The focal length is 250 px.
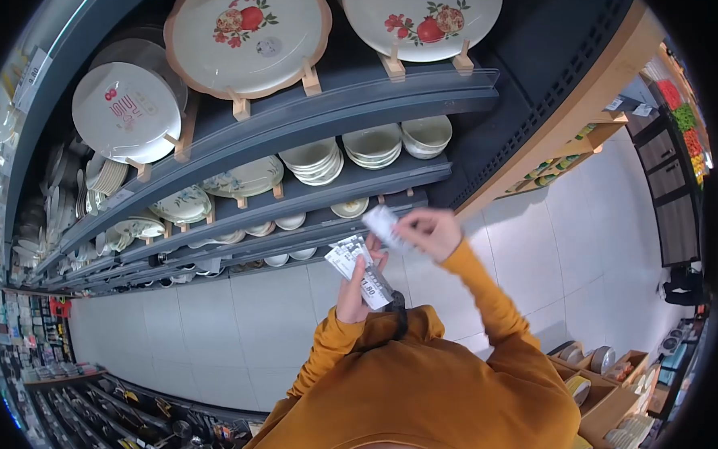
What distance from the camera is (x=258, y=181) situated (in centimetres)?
57.0

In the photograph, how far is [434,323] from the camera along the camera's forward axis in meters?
0.586

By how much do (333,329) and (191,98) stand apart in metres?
0.454

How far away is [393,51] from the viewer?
0.255 metres

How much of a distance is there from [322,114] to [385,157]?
0.772 ft

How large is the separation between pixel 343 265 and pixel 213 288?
1590 millimetres

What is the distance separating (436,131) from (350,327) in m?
0.458

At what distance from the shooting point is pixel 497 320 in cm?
34.2

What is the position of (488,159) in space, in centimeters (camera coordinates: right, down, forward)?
(25.4, -12.7, 42.3)

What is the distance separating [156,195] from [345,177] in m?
0.405

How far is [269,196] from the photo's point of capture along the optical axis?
1.931 ft

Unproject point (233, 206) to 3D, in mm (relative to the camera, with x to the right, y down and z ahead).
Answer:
(-329, -50, 591)

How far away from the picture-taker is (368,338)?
532 mm

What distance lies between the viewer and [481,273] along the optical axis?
334mm

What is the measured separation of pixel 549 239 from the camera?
4.676 ft

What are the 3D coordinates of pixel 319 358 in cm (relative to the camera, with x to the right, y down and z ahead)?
(-6.5, 22.9, 37.3)

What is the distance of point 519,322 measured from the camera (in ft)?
1.111
